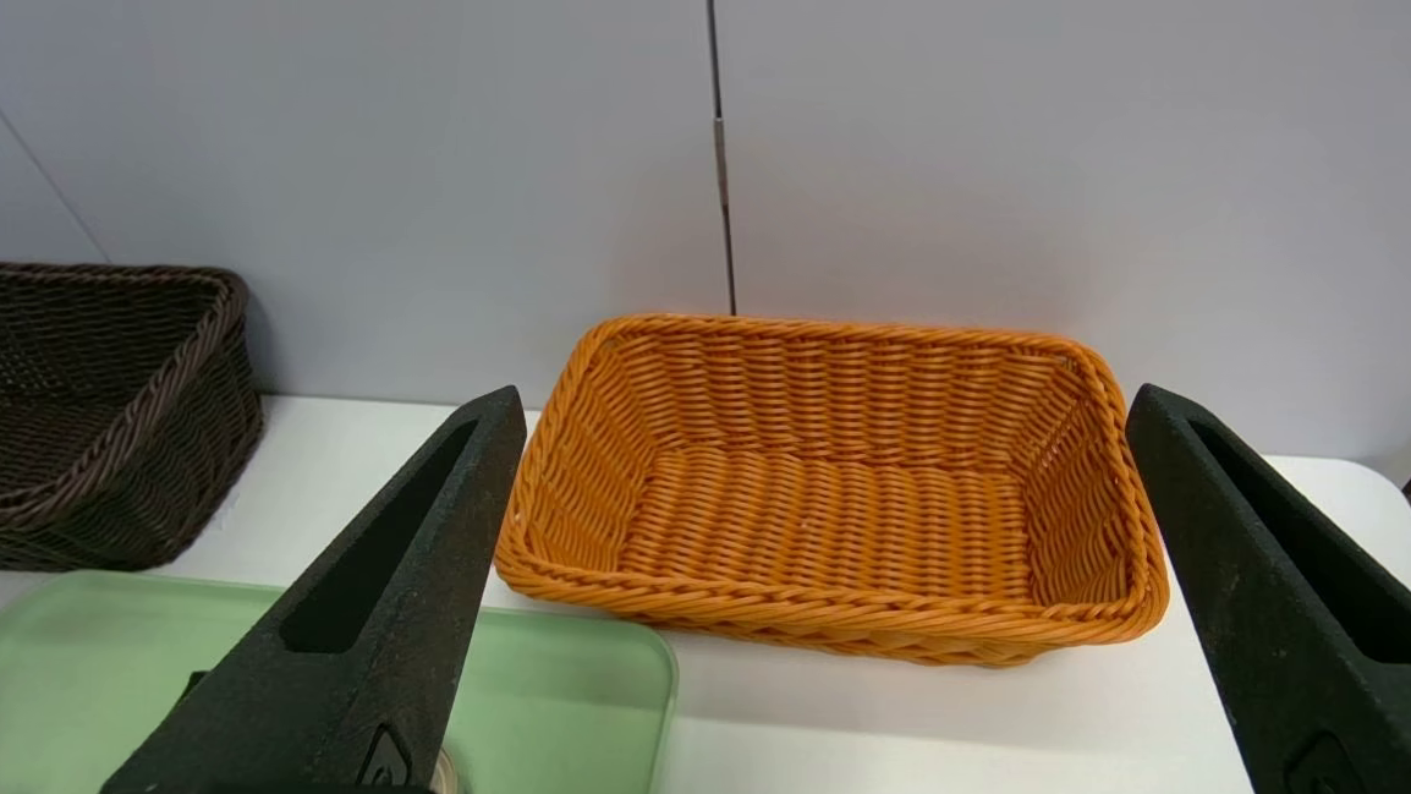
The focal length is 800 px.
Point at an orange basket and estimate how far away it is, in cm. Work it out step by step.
Pixel: (838, 487)
Edges: (828, 650), (844, 323)
Size in the image = √((844 − 828)² + (650 − 323)²) = 327 px
True size ≈ 18.2 cm
Distance from the camera = focal length × true size / size in the image = 800 × 18.2 / 327 = 44.5 cm
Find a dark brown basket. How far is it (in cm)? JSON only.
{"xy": [120, 359], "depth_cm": 53.0}
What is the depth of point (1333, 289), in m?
0.417
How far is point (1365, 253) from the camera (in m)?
0.401
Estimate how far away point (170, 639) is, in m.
0.429
